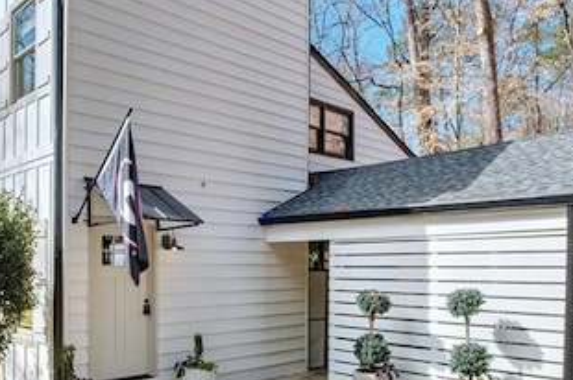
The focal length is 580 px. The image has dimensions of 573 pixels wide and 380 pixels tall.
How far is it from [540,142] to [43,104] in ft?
19.7

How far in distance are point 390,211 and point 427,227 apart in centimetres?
48

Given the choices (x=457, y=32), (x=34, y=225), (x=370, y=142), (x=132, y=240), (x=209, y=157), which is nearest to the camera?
(x=132, y=240)

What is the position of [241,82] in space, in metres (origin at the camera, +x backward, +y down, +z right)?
(-8.29, -1.54, -0.66)

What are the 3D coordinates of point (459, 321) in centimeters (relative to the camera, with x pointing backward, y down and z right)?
(-617, 141, 183)

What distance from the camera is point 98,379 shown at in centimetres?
645

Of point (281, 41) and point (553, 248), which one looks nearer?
point (553, 248)

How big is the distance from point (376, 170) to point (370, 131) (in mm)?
3151

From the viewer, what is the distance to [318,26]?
772 inches

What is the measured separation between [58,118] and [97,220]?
1.20 metres

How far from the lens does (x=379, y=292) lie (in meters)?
6.87

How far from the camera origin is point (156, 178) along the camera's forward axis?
7.10 metres

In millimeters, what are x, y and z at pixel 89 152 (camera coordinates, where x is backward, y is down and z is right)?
(-6463, -426, -2244)

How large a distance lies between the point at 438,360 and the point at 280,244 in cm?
308

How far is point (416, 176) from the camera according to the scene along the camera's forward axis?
25.1 feet

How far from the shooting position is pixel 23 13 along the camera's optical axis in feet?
24.1

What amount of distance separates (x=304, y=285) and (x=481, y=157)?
3265mm

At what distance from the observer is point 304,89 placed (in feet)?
30.8

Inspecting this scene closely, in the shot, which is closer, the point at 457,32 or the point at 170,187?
the point at 170,187

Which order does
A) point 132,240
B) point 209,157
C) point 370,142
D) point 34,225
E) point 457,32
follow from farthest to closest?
1. point 457,32
2. point 370,142
3. point 209,157
4. point 34,225
5. point 132,240

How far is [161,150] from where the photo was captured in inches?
283

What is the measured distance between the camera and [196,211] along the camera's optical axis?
7560mm

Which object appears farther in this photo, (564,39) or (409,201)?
(564,39)
